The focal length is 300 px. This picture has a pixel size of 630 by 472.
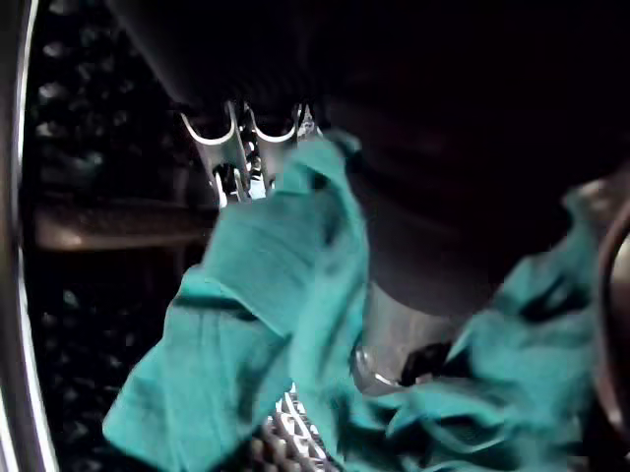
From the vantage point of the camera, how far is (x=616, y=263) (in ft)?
0.372

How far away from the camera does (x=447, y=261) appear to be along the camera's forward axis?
0.062 meters

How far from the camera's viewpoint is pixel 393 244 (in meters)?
0.065

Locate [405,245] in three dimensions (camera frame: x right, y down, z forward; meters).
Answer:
(0.018, 0.000, 0.063)

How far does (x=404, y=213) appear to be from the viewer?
0.061 m

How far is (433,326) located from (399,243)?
0.024 meters

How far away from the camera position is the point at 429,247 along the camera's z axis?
0.203ft

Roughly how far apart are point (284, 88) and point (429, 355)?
0.236ft

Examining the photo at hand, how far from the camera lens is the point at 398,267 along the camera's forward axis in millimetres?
66

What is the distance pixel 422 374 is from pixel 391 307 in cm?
2.7

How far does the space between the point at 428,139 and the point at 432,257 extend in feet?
0.080

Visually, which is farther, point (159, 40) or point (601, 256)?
point (601, 256)

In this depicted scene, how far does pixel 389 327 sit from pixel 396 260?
2.2cm

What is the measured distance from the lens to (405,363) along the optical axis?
0.273ft

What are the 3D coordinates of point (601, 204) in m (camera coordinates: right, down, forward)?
(0.096, -0.014, 0.102)

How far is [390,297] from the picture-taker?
7.0 cm

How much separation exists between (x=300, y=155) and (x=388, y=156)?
0.044m

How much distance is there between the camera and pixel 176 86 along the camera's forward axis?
0.063 m

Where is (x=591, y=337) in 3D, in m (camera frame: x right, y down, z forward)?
(0.094, 0.032, 0.104)

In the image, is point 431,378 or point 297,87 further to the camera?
point 431,378

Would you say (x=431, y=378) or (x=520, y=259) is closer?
(x=520, y=259)
